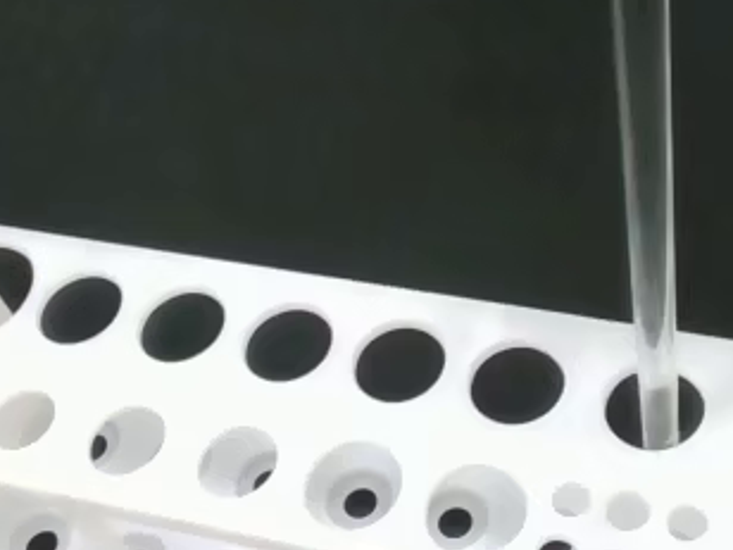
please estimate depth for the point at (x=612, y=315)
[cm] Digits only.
45.0
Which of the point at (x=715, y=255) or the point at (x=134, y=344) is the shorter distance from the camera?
point at (x=134, y=344)
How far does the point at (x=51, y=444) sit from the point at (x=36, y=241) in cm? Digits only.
6.4
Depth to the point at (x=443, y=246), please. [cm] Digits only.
47.8
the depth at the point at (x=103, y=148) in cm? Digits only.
53.5
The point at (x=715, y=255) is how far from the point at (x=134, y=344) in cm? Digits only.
19.1
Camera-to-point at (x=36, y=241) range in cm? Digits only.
39.2
